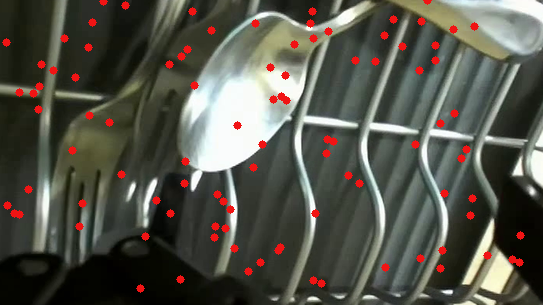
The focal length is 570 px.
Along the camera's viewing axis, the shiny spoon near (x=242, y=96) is 18 centimetres out.
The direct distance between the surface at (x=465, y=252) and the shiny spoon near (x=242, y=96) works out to 17 centimetres.
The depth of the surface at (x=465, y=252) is 29 centimetres.
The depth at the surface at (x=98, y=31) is 20 centimetres.
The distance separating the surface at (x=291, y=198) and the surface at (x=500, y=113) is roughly 10 centimetres.
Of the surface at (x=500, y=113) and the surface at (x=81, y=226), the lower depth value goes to the surface at (x=81, y=226).
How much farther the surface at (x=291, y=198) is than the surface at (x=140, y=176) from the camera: 6 centimetres.
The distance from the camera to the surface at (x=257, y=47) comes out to 18 centimetres.
